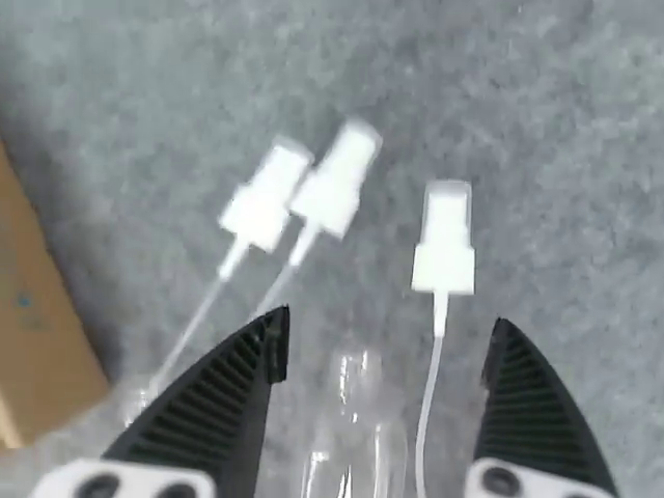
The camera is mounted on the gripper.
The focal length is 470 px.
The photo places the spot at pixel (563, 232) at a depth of eighteen centimetres.
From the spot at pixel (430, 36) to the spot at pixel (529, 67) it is four centimetres.
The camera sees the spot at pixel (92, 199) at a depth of twenty centimetres.
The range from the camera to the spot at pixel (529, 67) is eighteen centimetres.
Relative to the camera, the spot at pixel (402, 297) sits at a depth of nineteen centimetres.
